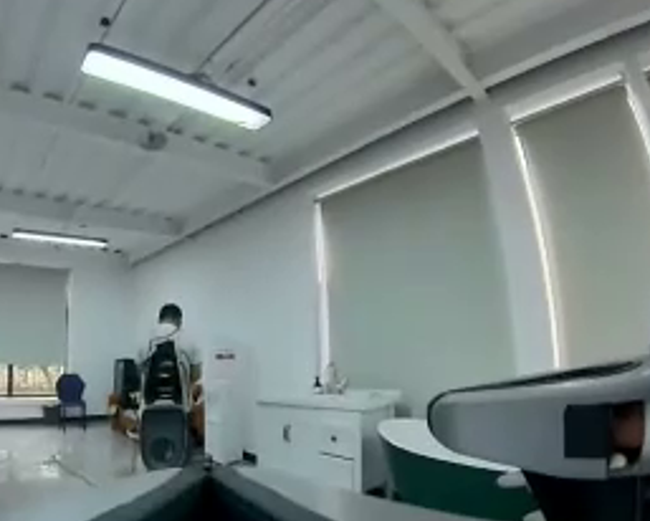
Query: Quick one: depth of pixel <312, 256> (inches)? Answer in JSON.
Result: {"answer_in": 137.5}
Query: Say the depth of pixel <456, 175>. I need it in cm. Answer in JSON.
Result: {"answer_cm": 283.5}
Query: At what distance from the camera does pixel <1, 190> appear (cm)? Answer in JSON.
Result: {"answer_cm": 300.0}
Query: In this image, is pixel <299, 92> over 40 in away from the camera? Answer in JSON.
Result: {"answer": true}
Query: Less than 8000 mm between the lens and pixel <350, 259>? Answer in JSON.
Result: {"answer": true}
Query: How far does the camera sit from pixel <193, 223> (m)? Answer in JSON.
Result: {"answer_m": 4.383}
